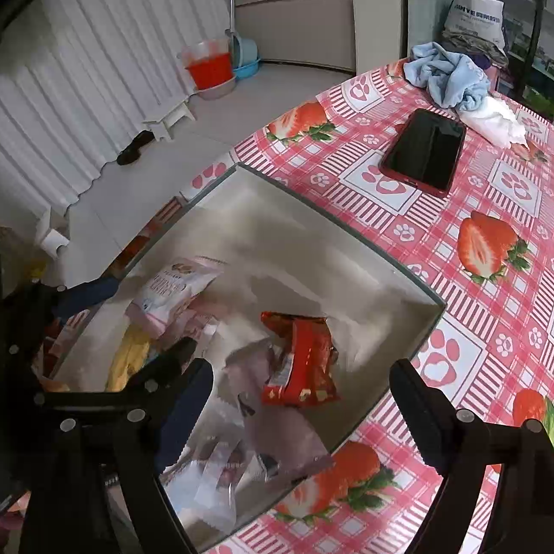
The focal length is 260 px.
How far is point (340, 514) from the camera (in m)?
0.136
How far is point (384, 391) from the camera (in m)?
0.138
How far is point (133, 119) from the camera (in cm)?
126.4
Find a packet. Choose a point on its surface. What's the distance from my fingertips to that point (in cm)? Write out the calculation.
Where the fingertips would meet: at (302, 363), depth ≈ 12.9 cm
Packet: at (301, 379), depth ≈ 14.0 cm
Ahead = object depth − fingertip depth = 14.0 − 12.9 = 1.1 cm
Right of the fingertips ≈ -0.1 cm
Down from the fingertips ≈ 1.2 cm
Distance = √(ahead² + right² + down²) = √(1.1² + (-0.1)² + 1.2²) = 1.6 cm
